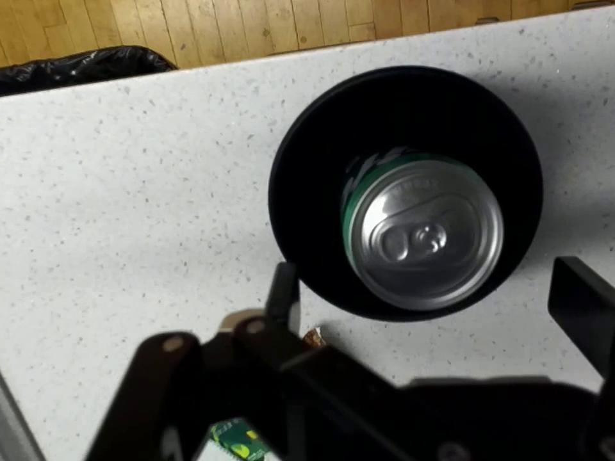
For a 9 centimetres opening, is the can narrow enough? yes
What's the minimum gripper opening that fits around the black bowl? about 12.6 centimetres
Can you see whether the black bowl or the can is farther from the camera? the black bowl
